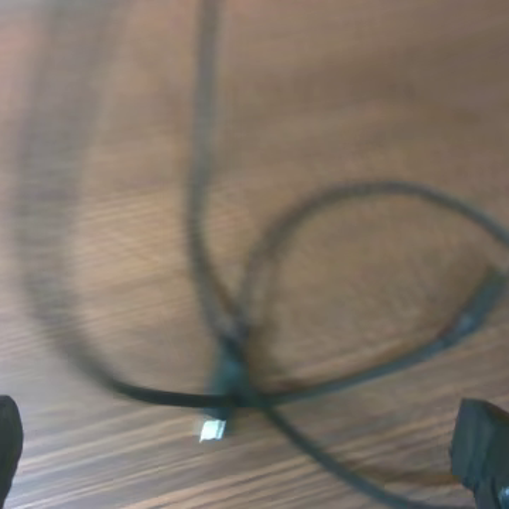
| forward end effector travel left to the metal connector at (212, 426) (inches) | 2.0 |
| lateral correction for the metal connector at (212, 426) | left |
| Cam view up-or-down from the gripper axis for the metal connector at (212, 426) | down |
